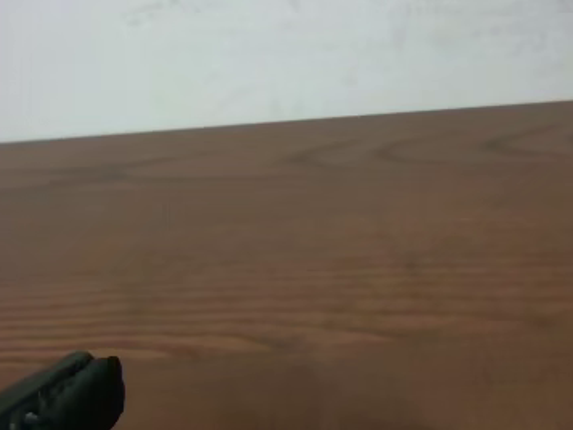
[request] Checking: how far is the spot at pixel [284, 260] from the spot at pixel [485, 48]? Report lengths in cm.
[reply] 34.8 centimetres
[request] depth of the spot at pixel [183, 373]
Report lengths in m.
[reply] 0.323 metres
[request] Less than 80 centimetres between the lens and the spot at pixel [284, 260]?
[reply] yes
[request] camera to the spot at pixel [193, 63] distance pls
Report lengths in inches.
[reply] 23.3 inches
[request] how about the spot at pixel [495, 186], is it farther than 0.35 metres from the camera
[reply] yes
